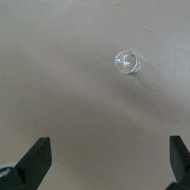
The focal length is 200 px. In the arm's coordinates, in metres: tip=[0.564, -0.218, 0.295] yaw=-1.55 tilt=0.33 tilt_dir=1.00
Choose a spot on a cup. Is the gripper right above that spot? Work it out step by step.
Cup: at (127, 62)
Spot straight below the gripper: (155, 100)
Offset right in the picture ≈ -0.065 m
Offset up in the picture ≈ 0.086 m
Picture right, in the arm's axes = (cos(yaw), sin(yaw)) = (cos(-1.55), sin(-1.55)) = (0.021, -1.000)
Picture up, in the arm's axes = (-sin(yaw), cos(yaw)) = (1.000, 0.021)
Move = offset right · picture right + offset up · picture up = -0.065 · (0.021, -1.000) + 0.086 · (1.000, 0.021) = (0.085, 0.067) m
Target = tip + move = (0.564, -0.218) + (0.085, 0.067) = (0.649, -0.151) m
Length of the move = √(0.085² + 0.067²) = 0.108 m
Lined up (within 0.02 m)? 0.108 ≥ 0.02, so no
